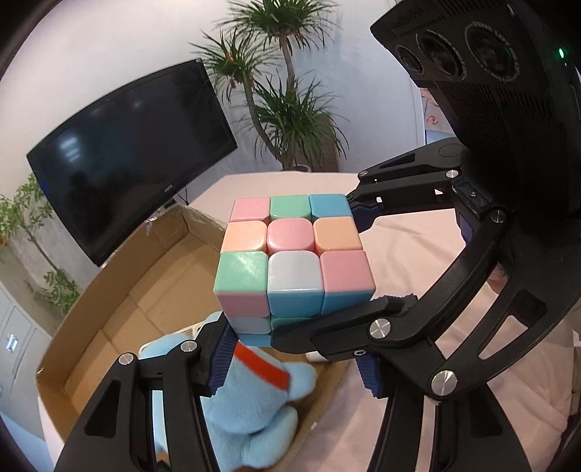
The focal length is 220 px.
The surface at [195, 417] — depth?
4.2 cm
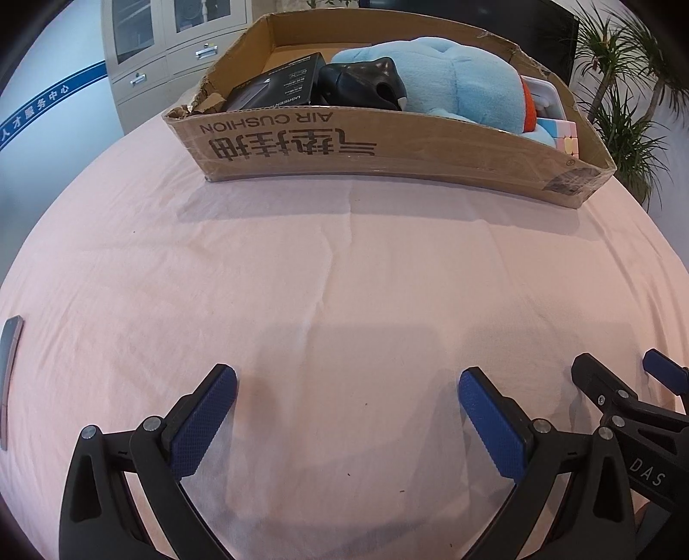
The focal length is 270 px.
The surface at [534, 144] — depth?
14.2 cm
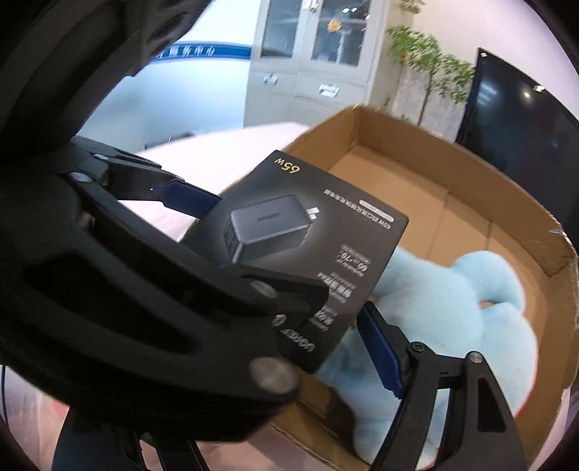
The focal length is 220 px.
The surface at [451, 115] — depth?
80.8 cm
